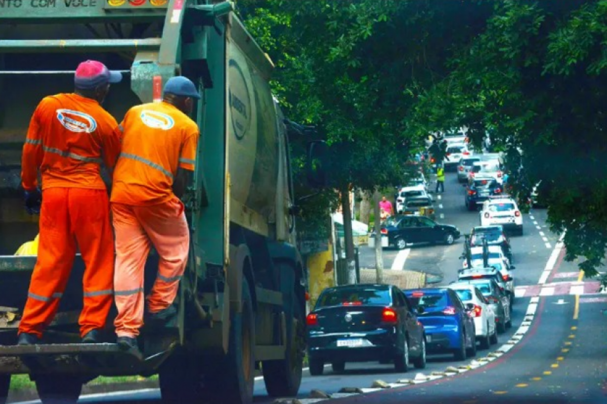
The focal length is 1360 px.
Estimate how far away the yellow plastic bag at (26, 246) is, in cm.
932.8
